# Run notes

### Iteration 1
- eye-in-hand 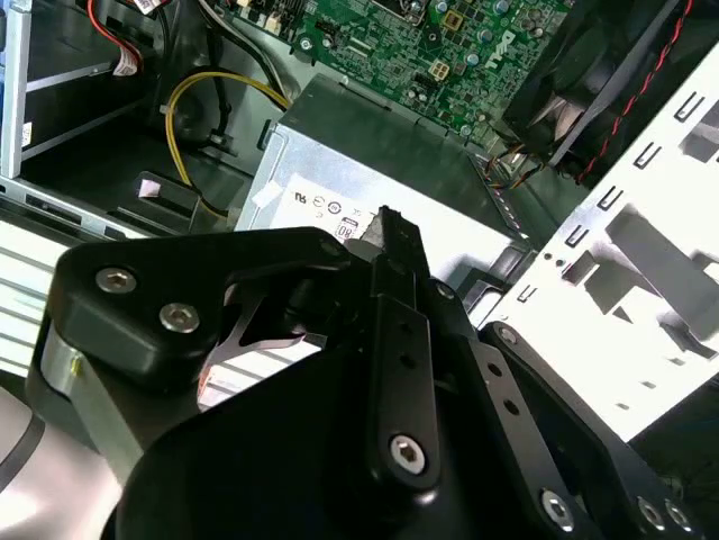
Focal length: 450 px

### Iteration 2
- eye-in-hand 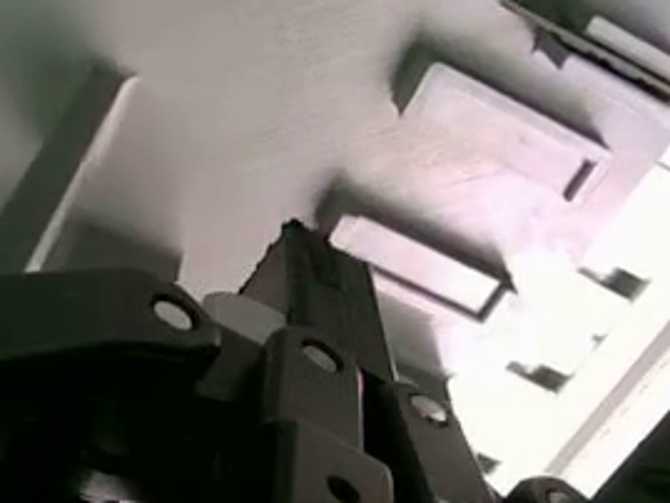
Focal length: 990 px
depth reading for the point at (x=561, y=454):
34.3cm
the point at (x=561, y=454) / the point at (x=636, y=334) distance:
5.1cm
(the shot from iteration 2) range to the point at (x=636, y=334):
32.2cm
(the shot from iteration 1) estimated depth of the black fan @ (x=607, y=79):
18.5cm
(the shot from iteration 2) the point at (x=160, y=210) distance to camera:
28.7cm
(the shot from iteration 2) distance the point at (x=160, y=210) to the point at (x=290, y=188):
3.8cm
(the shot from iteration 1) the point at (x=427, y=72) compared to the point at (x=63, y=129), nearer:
the point at (x=63, y=129)
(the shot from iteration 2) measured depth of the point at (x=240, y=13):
26.5cm
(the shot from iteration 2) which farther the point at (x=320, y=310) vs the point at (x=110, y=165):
the point at (x=110, y=165)
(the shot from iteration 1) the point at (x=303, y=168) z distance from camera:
21.1cm
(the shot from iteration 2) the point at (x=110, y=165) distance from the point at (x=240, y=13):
5.6cm
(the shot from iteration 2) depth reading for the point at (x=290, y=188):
28.7cm
